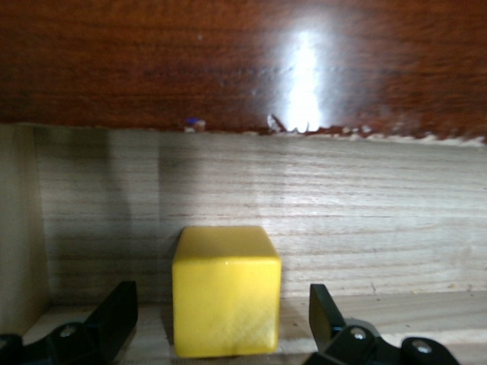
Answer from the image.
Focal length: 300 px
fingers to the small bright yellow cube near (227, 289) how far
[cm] 3.4
